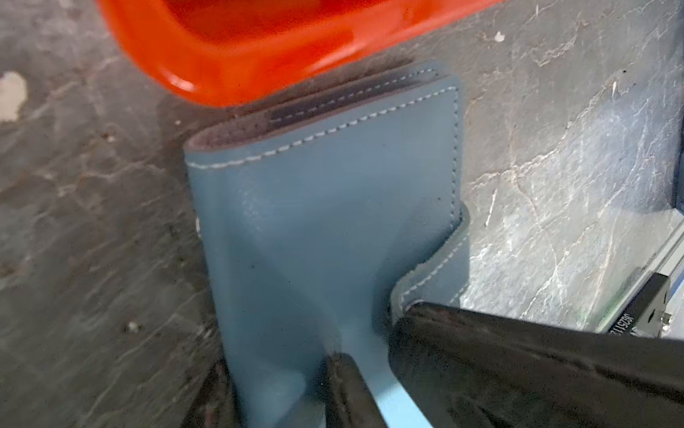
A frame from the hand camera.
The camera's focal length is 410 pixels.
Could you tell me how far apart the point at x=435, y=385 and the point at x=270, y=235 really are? Roughly 0.048m
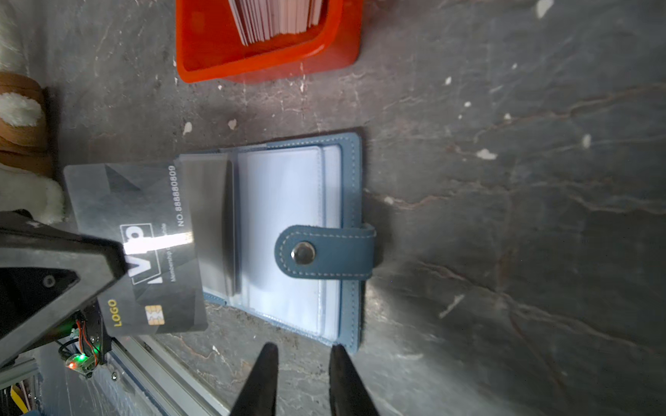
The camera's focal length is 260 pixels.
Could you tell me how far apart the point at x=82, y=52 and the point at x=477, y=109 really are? Roughly 0.417m
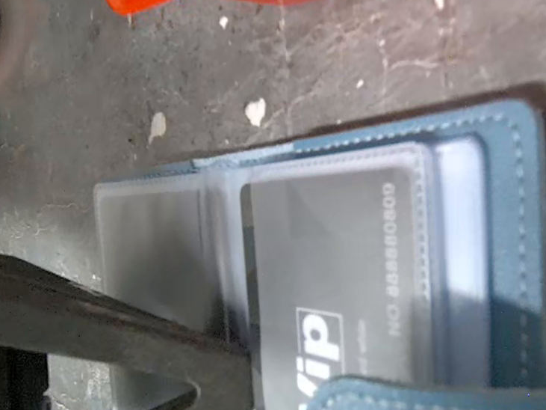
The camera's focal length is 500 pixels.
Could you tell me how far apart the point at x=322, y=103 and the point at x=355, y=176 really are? Roughly 0.025m
